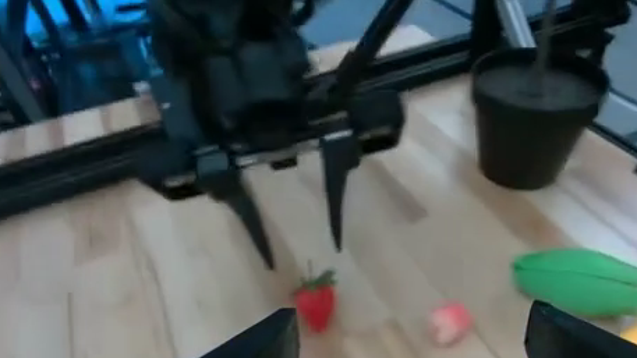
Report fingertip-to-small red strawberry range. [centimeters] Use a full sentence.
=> The separation between the fingertips and the small red strawberry measures 22.7 cm.
